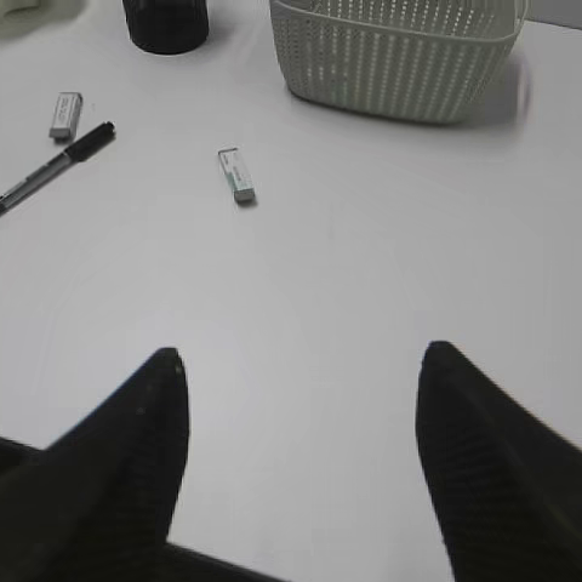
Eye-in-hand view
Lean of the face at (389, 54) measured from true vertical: 4 deg
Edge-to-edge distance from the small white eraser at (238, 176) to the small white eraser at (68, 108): 12.2 cm
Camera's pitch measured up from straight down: 34 deg
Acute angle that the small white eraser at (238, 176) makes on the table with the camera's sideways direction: 71 deg
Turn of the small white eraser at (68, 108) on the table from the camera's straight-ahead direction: 3 deg
